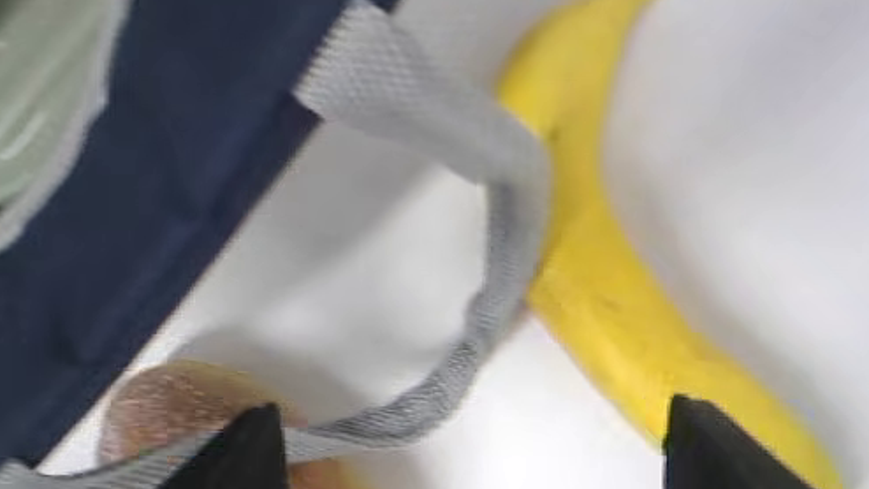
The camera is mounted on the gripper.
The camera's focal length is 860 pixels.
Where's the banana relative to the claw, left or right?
Right.
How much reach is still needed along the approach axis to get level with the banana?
13.8 cm.
